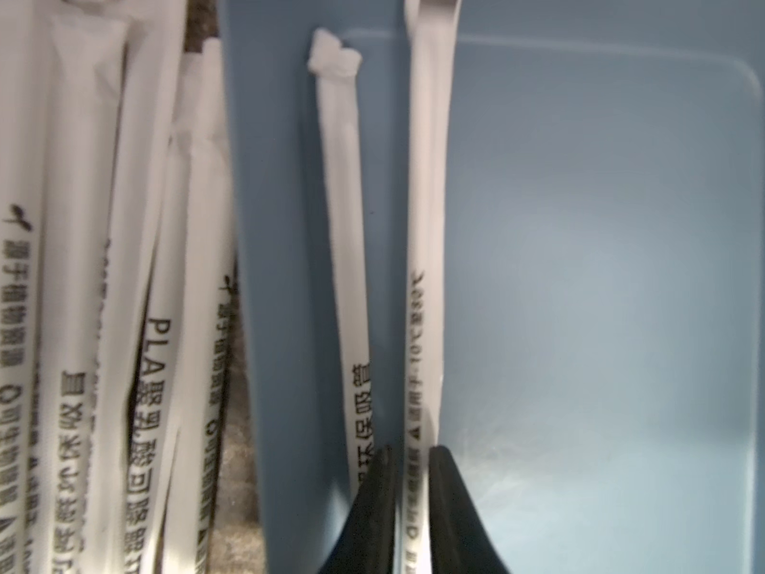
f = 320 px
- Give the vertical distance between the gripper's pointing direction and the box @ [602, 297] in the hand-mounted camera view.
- 3.7 cm up.
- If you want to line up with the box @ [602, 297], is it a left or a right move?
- Right.
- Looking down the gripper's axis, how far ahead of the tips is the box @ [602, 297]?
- 2.6 cm.
